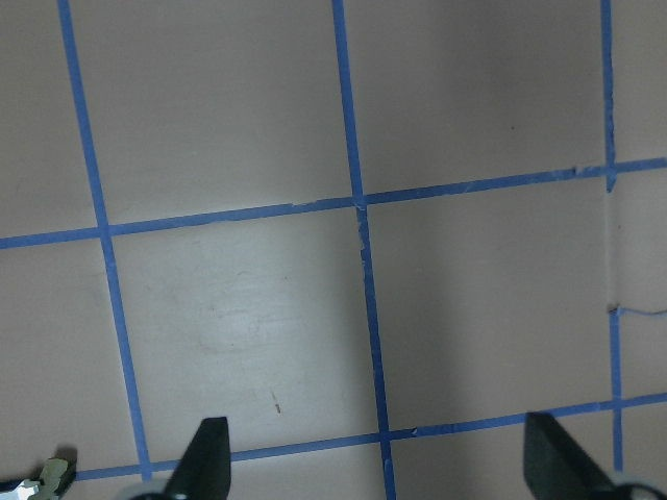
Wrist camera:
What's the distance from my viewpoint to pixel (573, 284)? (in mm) 477 millimetres
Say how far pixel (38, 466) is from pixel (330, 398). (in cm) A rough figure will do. 30 centimetres
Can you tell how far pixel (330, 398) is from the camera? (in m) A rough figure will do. 0.48 metres
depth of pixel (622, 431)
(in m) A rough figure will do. 0.50 metres
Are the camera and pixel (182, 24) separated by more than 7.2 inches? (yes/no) yes
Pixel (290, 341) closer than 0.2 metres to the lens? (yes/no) no
